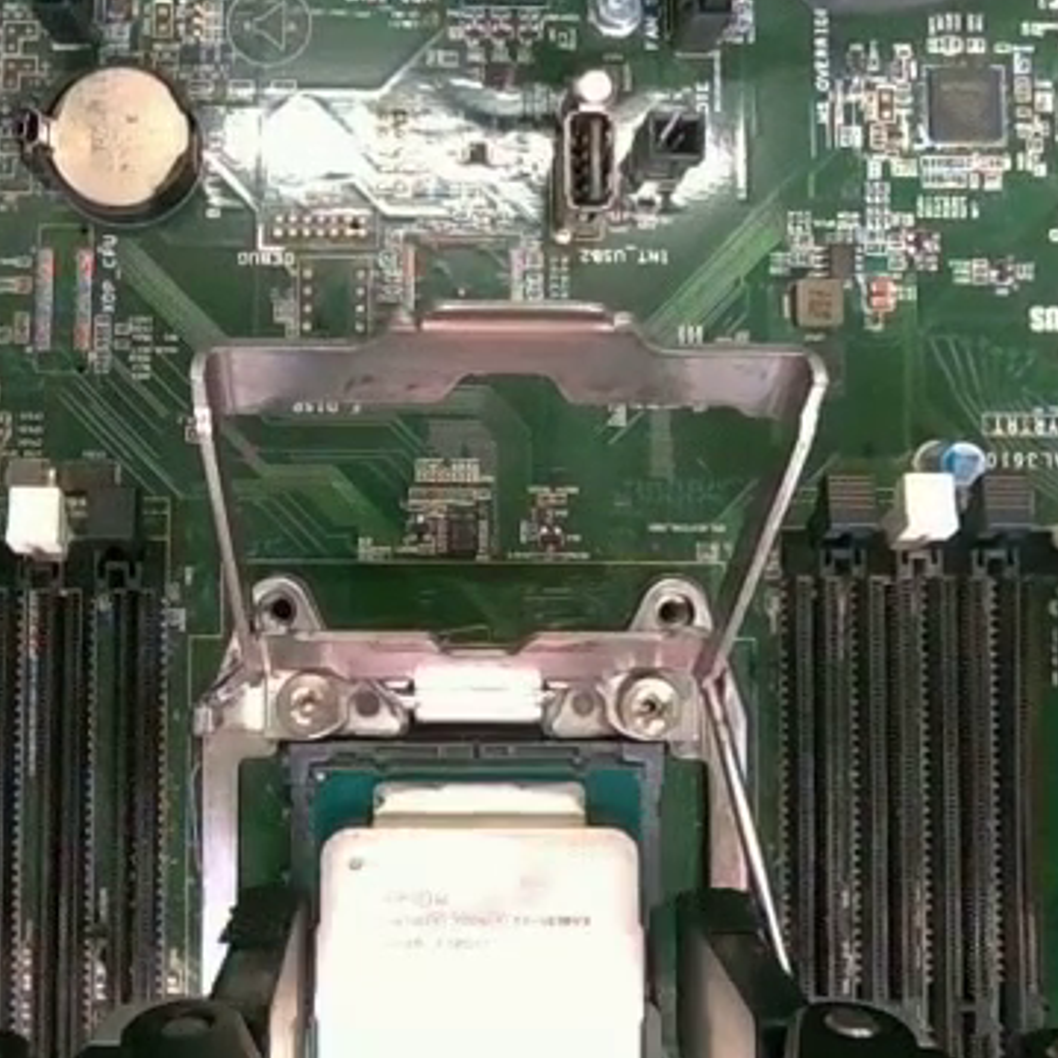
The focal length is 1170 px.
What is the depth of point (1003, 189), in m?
0.170
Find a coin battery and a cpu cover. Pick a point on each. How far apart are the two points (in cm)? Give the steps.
Coin battery: at (121, 142), depth: about 16.2 cm
Cpu cover: at (506, 365), depth: about 11.2 cm
Offset in the image plane: about 6.1 cm
Depth offset = 16.2 - 11.2 = 5.0 cm
Distance = sqrt(offset in the image plane^2 + depth offset^2) = sqrt(6.1^2 + 5.0^2) = 7.9 cm
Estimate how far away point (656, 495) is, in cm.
16.6
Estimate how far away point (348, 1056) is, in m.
0.154
